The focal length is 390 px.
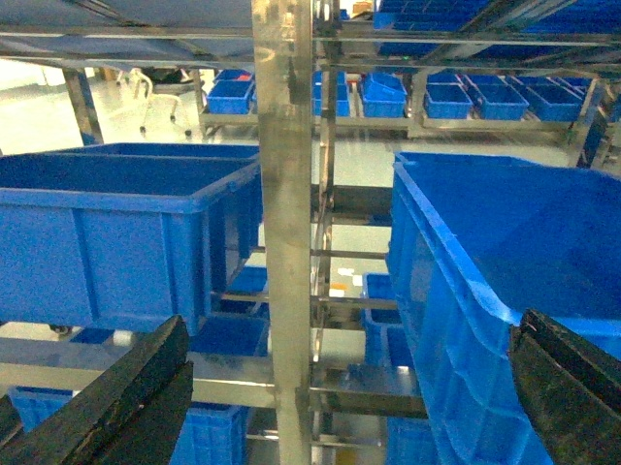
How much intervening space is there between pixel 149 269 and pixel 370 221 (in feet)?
2.62

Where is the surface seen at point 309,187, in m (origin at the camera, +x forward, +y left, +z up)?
(0.297, 0.008, 0.041)

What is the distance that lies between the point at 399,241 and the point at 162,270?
31.1 cm

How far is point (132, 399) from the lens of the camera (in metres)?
0.08

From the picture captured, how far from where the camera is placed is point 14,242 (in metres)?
0.45

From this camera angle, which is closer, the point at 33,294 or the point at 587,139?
the point at 33,294

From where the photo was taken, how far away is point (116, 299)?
46.0 centimetres

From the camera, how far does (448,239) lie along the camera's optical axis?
13.60 inches

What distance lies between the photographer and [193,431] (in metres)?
0.68

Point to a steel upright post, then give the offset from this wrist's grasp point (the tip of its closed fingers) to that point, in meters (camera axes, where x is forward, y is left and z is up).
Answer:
(286, 223), offset (0.213, 0.035, 0.037)

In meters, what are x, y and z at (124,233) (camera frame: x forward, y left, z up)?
(0.429, 0.213, 0.008)

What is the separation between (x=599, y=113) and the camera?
96.6cm

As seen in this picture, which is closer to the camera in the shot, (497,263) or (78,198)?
(78,198)

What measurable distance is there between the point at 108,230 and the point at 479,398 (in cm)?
39.7

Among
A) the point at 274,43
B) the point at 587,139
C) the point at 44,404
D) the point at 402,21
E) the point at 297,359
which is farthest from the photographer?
the point at 587,139

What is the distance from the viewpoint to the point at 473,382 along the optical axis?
0.28 meters

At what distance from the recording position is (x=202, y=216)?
0.44 metres

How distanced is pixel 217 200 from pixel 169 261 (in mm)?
91
